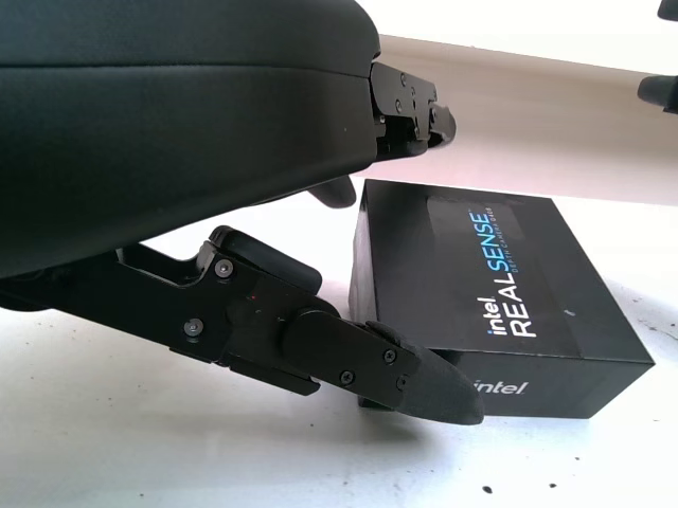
How far from the camera would you say the point at (519, 329) is (centimetres)? 13.9 centimetres.
The point at (506, 213) or the point at (586, 285): which one is nearer the camera? The point at (586, 285).
How far from the camera would you say the point at (499, 308) is (centimetres)? 14.5 centimetres.
How far does the camera sit from the point at (418, 303) (centimetres)? 14.2 centimetres.
For this image, determine the depth of the point at (496, 386). I need it in centimetres. 14.6 centimetres.
Give me the range from the camera to the point at (250, 386). I need it in centimetres. 15.8 centimetres.
